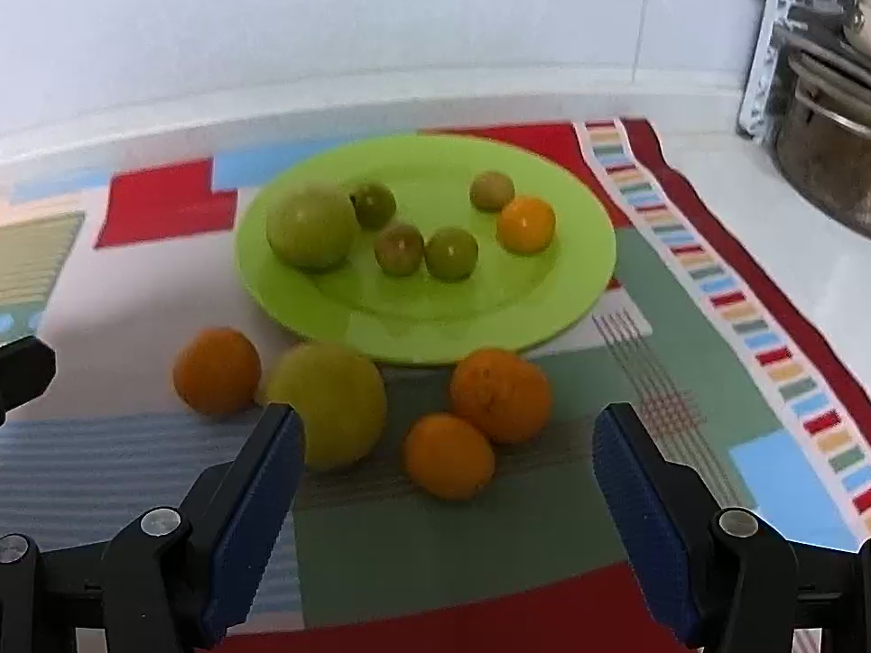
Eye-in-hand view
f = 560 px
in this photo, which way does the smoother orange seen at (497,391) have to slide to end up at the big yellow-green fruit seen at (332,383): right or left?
Left.
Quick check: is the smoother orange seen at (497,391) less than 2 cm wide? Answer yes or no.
No.
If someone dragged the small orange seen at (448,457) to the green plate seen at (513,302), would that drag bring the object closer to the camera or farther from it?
Farther.
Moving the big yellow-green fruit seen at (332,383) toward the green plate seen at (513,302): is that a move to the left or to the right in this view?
Right.
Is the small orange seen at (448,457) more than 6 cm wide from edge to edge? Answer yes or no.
No.
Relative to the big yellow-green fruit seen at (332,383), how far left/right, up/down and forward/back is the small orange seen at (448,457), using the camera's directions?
Right: 4.2 cm, down: 2.7 cm and back: 0.4 cm.
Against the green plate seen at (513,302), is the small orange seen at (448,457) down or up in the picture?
Down.
